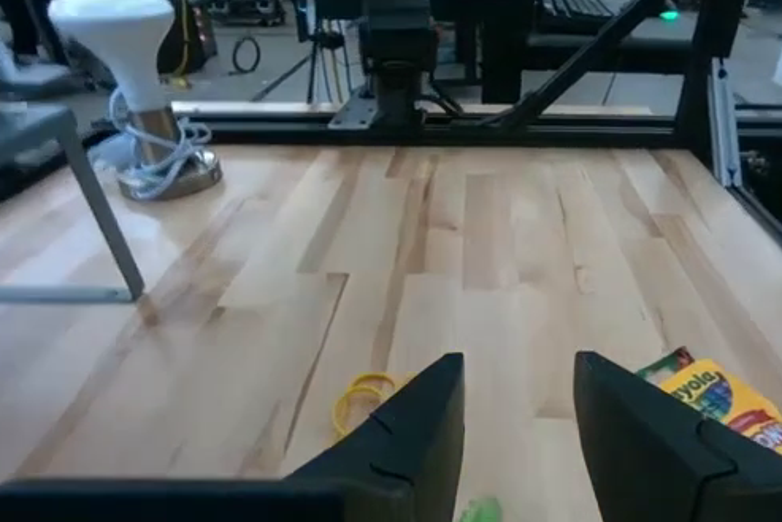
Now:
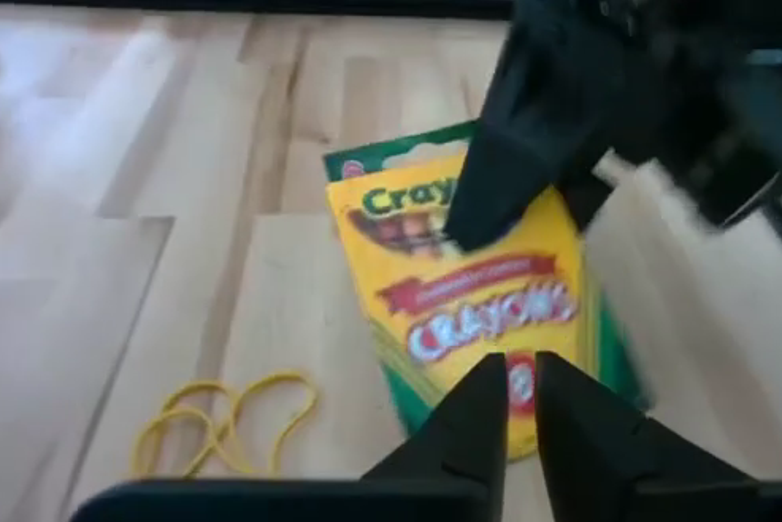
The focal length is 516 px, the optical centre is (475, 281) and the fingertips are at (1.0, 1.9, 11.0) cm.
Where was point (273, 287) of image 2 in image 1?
[420, 318]
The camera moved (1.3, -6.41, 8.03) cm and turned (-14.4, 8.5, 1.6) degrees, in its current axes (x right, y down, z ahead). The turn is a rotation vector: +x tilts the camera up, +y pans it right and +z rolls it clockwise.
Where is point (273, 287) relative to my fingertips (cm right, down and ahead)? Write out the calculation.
Same point in image 1: (420, 318)
Lens distortion: small
With the camera's turn undone = (420, 318) rotated by (14.4, -8.5, -1.6) degrees = (338, 189)
Disparity in y = 189 - 287 = -98 px
Pixels from centre = 189 - 281 = -92 px
Depth = (focal length * move down - pixels from centre * move ahead) / disparity = (516 * (-6.41) - (-92) * 8.03) / (-98) = (-3307.56 - (-738.76)) / (-98) = -2568.8 / (-98) = 26.2 cm
Right of the camera = (x - centre x) * depth / focal length = (273 - 475) * 26.2 / 516 = -10.3 cm
Down from the camera = (y - centre y) * depth / focal length = (287 - 281) * 26.2 / 516 = 0.3 cm
Offset = (right, down, depth) - fingertips = (-10.3, 0.3, 26.2) - (1.0, 1.9, 11.0) = (-11.3, -1.6, 15.2) cm
Is that point where the fingertips would close? no
